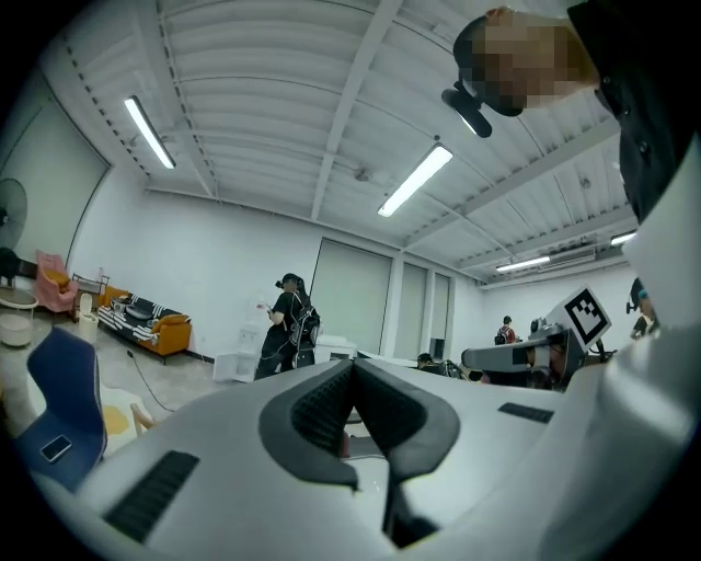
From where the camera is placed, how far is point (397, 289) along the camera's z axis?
3.286 meters

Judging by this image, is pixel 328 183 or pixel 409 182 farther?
pixel 328 183

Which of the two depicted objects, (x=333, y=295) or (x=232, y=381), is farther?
(x=333, y=295)

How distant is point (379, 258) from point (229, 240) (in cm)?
285.9

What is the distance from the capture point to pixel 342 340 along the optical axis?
8.723 feet

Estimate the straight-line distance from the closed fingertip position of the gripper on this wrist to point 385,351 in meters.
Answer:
3.235

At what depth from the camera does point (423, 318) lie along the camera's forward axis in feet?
11.516

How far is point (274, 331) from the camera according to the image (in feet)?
5.000

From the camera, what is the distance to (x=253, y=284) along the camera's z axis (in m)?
2.438

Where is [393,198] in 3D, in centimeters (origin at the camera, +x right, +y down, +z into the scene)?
(51.2, -94.1, 176.2)

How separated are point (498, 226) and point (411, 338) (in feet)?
8.906

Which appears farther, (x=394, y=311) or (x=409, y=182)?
(x=394, y=311)

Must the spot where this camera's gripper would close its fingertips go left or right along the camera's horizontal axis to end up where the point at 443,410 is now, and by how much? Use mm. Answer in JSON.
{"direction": "right", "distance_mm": 30}

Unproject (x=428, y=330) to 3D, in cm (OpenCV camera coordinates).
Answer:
(174.3, 110.7, 334.3)

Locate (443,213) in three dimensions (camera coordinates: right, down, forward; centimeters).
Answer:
(143.6, -103.1, 223.6)

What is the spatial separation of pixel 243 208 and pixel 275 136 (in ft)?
5.284

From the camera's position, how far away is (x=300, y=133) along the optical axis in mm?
1355

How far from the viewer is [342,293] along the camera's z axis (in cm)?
303.0

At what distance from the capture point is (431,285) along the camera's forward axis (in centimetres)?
358.0

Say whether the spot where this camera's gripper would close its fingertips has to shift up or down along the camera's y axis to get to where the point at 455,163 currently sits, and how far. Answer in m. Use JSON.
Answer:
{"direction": "up", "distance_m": 1.320}

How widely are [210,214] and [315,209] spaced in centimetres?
194.5

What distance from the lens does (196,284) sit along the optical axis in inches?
82.38

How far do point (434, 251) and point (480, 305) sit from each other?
2.499m

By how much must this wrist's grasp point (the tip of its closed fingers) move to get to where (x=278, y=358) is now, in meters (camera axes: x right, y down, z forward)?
(-0.700, 0.720, 1.347)

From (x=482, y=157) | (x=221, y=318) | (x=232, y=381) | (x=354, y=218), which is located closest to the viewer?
(x=482, y=157)

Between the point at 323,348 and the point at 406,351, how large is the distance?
1975mm

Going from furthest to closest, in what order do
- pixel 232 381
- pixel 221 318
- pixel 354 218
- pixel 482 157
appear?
1. pixel 354 218
2. pixel 221 318
3. pixel 232 381
4. pixel 482 157
